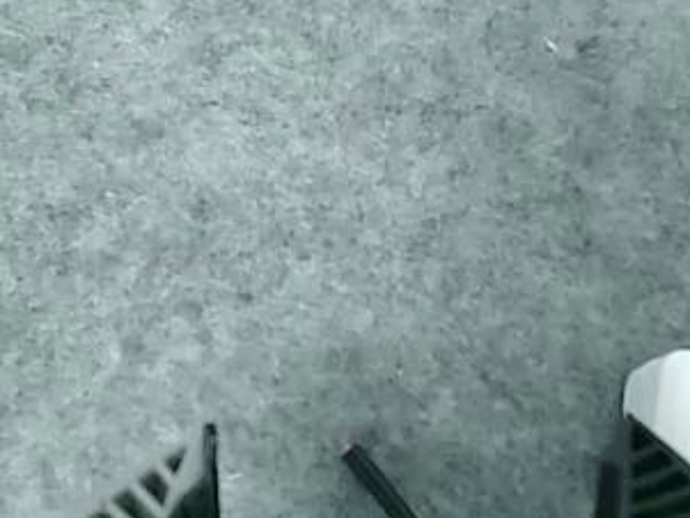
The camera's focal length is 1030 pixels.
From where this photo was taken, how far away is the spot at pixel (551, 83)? around 7.7 inches
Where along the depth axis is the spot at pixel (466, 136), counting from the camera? around 7.6 inches
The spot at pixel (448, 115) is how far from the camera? around 7.6 inches
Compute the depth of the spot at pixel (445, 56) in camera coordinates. around 7.8 inches
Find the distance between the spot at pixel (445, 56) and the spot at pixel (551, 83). around 0.8 inches
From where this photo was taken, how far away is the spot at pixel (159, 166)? around 7.4 inches
